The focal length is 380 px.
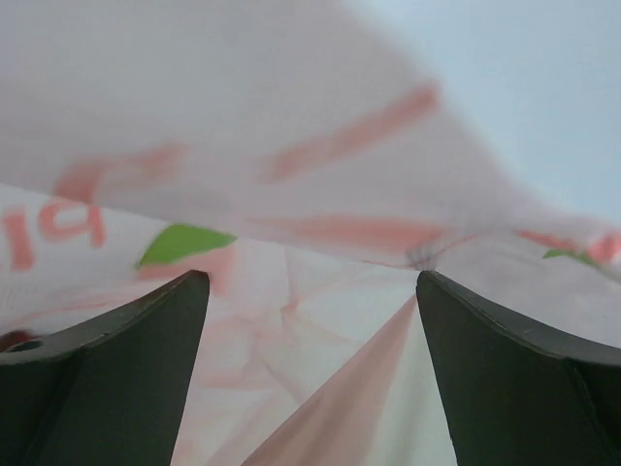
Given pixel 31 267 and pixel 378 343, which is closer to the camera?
pixel 31 267

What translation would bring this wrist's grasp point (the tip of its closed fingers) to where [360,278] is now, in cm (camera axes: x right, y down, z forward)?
(4.3, 2.3, 20.3)

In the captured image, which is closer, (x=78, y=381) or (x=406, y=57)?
(x=78, y=381)

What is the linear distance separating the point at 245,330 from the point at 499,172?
0.959ft

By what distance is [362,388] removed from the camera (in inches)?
12.34

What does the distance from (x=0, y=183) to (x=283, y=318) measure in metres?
0.235

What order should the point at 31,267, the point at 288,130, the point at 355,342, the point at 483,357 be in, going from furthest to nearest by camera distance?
1. the point at 288,130
2. the point at 355,342
3. the point at 31,267
4. the point at 483,357

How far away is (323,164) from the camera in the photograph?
1.304 ft

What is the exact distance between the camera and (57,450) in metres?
0.069

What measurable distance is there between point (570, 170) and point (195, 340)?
1.208 feet

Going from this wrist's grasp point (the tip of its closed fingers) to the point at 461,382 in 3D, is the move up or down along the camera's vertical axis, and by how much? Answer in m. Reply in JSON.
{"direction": "down", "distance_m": 0.025}

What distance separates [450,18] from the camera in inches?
12.06

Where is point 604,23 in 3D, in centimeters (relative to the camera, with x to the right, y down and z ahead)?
(20.6, -15.0, 26.7)

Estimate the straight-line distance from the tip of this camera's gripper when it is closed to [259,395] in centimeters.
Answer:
17.4

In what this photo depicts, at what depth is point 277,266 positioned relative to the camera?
0.332 meters

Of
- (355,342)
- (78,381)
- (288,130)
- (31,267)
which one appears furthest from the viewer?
(288,130)

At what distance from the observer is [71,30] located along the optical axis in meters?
0.353

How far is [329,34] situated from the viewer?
360 mm

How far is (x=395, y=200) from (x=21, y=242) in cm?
32.9

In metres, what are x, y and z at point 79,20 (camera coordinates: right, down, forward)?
(-0.227, -0.206, 0.361)

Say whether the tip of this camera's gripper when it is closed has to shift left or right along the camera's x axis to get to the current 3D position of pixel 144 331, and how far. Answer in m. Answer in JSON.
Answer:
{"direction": "left", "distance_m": 0.042}

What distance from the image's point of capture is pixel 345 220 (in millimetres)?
380

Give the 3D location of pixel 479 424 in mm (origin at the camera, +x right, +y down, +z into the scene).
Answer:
(42, 48, 95)

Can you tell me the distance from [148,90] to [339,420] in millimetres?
340

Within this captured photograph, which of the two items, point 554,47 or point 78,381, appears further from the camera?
point 554,47

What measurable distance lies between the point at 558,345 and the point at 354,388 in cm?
25.6

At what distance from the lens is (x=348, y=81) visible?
0.384 metres
